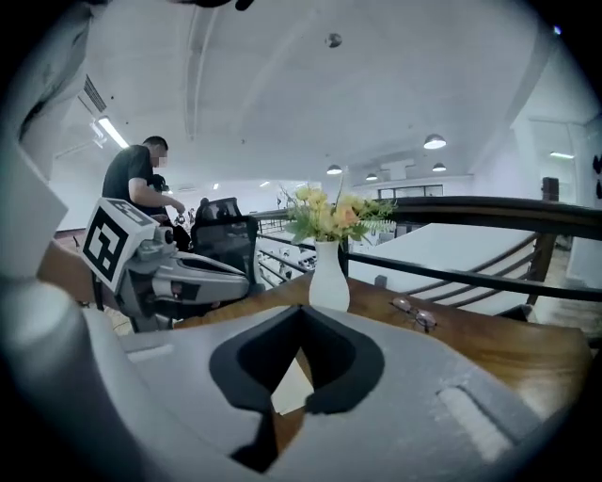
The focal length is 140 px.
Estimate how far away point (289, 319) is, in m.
0.088
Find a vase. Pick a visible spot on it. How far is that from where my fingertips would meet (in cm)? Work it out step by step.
Where the fingertips would meet: at (294, 303), depth ≈ 10.7 cm
Vase: at (329, 290), depth ≈ 29.9 cm
Forward = object depth − fingertip depth = 29.9 − 10.7 = 19.2 cm
Right of the fingertips ≈ 6.6 cm
Down from the fingertips ≈ 6.5 cm
Straight-line distance = √(forward² + right² + down²) = √(19.2² + 6.6² + 6.5²) = 21.3 cm
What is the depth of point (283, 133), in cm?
347.3
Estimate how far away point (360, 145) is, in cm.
395.6
